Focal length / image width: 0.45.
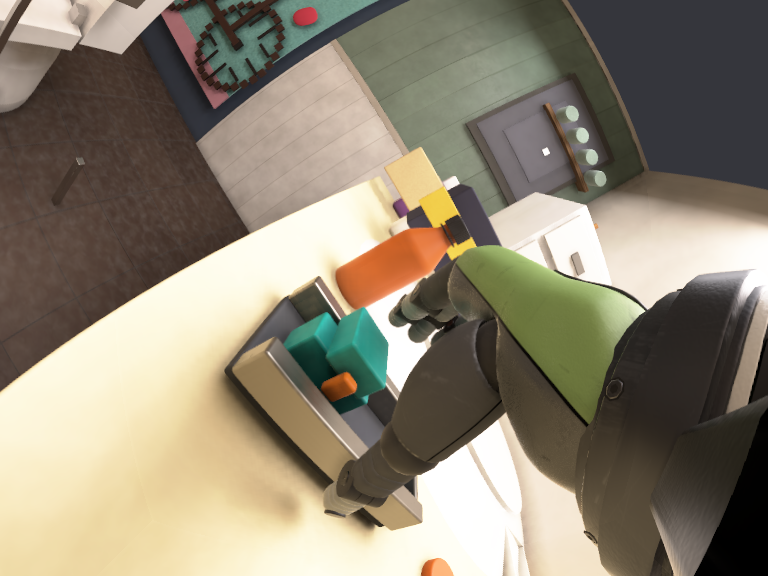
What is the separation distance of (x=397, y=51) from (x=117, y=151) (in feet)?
5.100

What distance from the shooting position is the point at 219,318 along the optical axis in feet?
0.537

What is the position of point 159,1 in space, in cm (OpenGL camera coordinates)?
(-70.3, 89.8, -63.9)

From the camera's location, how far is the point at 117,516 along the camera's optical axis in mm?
65

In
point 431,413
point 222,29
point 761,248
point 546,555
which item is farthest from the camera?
point 222,29

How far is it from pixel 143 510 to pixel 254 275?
161mm

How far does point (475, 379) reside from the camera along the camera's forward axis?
84 millimetres

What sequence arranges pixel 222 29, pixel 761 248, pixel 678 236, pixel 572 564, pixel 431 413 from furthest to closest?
pixel 222 29 > pixel 678 236 > pixel 761 248 > pixel 572 564 > pixel 431 413

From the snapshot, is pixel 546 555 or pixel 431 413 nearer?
pixel 431 413

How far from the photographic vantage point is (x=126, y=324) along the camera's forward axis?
0.107m

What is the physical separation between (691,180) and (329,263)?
80.10 inches

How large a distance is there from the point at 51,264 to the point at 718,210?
8.231ft

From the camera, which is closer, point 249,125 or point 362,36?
point 362,36

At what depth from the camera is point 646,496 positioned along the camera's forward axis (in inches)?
1.16

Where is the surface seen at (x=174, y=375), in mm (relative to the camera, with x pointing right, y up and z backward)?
(-86, -36, -119)

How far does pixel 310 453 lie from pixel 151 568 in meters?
0.095

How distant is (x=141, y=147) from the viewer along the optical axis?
4.371 ft

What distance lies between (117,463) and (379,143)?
6.401 ft

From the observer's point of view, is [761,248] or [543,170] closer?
[761,248]

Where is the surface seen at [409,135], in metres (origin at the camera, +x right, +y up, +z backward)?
(0.143, 0.857, -1.796)

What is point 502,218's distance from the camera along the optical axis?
134.9 cm

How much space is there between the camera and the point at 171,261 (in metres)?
1.284

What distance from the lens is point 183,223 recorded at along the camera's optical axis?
1.461 m
